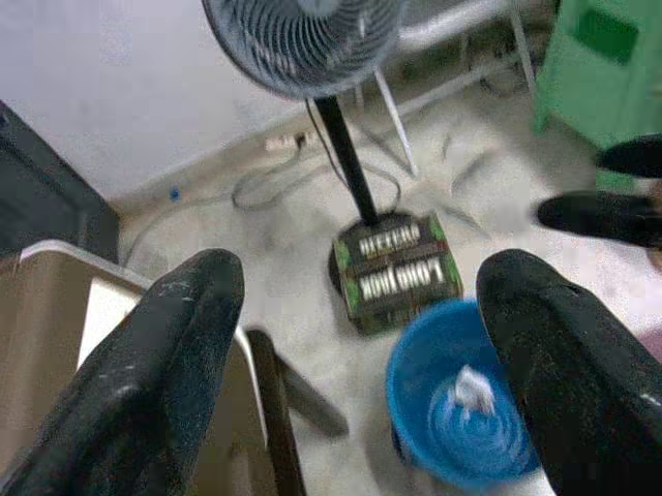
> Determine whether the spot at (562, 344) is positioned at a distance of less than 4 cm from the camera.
Nope
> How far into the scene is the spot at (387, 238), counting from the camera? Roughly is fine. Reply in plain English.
Roughly 87 cm.
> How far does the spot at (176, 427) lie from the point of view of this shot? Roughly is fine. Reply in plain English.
That's 7 cm.
